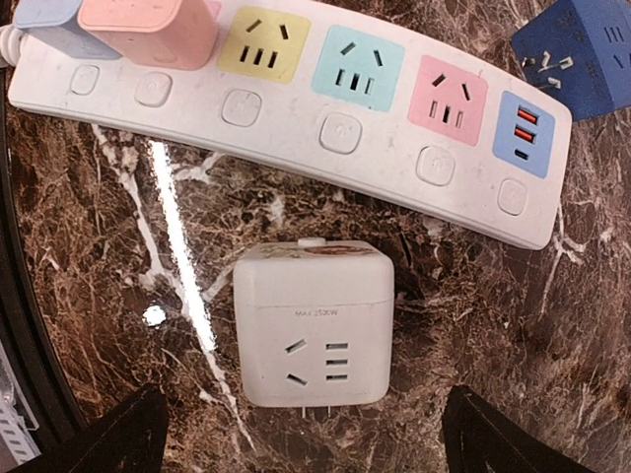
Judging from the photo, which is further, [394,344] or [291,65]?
[394,344]

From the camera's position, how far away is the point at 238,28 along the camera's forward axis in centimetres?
12.6

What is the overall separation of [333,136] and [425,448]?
0.197 meters

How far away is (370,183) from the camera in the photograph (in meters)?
0.133

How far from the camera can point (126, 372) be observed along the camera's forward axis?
6.86 inches

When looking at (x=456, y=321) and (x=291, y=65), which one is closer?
(x=291, y=65)

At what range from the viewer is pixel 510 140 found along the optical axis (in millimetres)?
131

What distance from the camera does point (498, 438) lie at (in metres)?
0.062

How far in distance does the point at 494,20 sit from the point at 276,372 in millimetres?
221

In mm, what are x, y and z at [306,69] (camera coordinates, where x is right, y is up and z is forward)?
(0, 69, 128)

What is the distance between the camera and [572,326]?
17.3cm

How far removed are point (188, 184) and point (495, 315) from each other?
0.184 meters

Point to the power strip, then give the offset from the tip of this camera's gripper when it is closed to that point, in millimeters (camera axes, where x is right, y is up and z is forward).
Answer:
(296, 79), offset (-4, 117, 35)

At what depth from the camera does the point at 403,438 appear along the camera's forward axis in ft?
0.590

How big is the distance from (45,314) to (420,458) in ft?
0.863

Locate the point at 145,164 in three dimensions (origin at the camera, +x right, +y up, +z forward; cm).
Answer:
(-8.5, 3.8, 16.2)

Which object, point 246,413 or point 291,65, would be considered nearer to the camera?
point 291,65

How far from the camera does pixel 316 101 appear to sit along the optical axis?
12.9 centimetres
